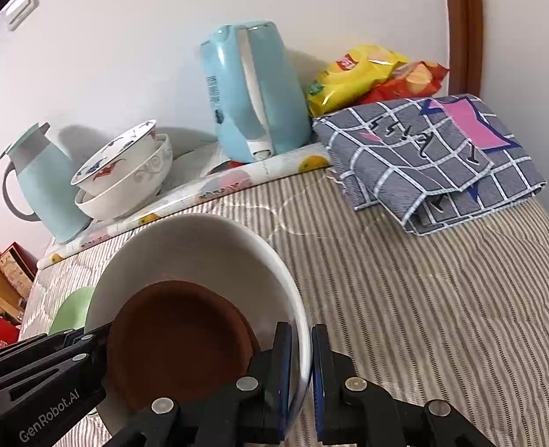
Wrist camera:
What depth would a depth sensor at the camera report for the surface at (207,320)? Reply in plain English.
Estimated at 11.6 centimeters.
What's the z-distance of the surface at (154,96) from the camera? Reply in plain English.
Around 44.0 centimeters.
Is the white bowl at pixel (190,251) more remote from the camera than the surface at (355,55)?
nope
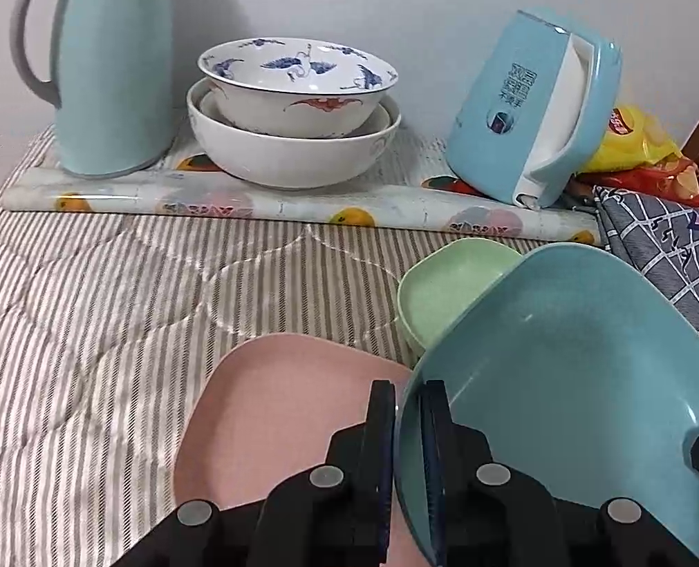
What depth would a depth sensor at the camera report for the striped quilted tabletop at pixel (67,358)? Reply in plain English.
Estimated at 23.8 centimeters.
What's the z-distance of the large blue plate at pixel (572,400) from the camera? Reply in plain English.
Around 15.0 centimeters.
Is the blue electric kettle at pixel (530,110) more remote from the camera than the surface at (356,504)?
yep
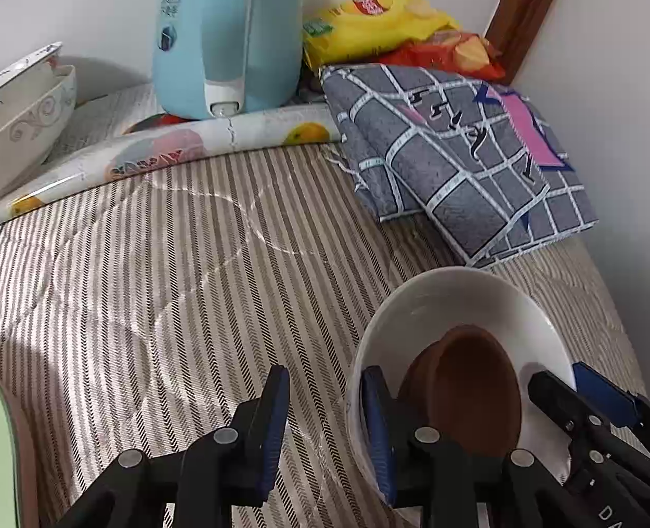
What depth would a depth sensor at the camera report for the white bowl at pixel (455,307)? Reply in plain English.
Estimated at 15.2 centimeters.
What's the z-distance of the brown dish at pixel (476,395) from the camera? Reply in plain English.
Around 13.5 centimeters.
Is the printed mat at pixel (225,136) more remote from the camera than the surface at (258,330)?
yep
